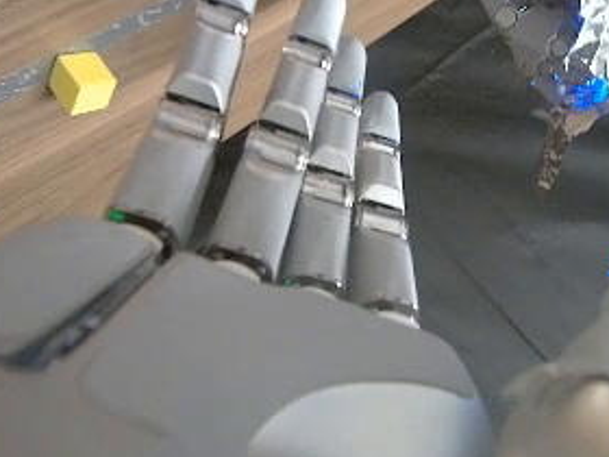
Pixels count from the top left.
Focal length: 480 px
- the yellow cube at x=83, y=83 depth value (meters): 0.315
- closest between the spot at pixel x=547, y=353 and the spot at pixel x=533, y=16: spot at pixel x=533, y=16
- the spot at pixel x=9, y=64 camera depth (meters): 0.297
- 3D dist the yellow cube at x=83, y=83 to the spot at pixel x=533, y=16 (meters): 0.267
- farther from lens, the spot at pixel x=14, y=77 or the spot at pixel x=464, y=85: spot at pixel x=464, y=85
